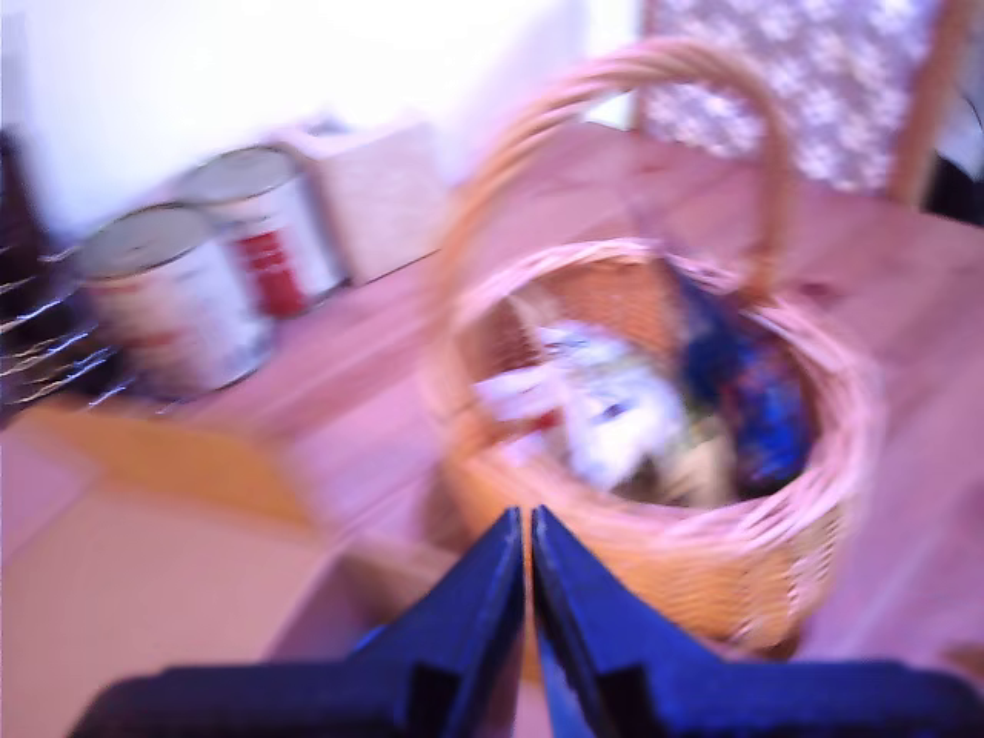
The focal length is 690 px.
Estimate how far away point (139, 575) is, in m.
0.347
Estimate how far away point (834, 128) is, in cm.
62.8
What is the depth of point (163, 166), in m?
0.567
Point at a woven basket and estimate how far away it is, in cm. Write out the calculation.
Location: (735, 572)
Opposite edges: (541, 99), (740, 646)
Size in the image = √((740 - 541)² + (646 - 99)²) = 582 px
Physical size ≈ 22.0 cm
Distance = focal length × physical size / size in the image = 690 × 22.0 / 582 = 26.1 cm
